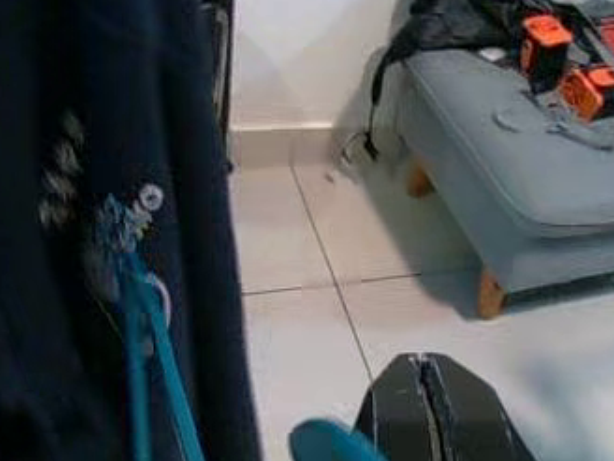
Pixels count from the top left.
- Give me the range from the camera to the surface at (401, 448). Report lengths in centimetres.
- 7.5 centimetres.
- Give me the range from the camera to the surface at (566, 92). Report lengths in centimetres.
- 117.1 centimetres.
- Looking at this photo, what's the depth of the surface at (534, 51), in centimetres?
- 119.2 centimetres.
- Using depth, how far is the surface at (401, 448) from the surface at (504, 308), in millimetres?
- 1323 millimetres.
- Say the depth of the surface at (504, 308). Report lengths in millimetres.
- 1346 millimetres.
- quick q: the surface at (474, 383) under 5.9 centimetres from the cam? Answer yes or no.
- No.
